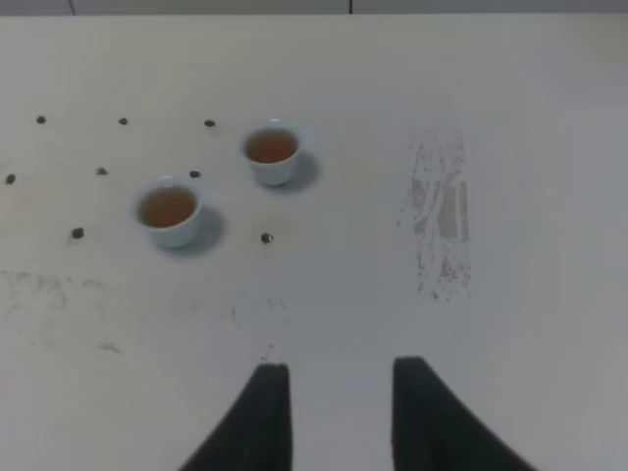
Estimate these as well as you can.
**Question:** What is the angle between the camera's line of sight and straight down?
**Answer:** 40°

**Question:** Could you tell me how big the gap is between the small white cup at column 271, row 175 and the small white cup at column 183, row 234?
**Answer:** 1.8 in

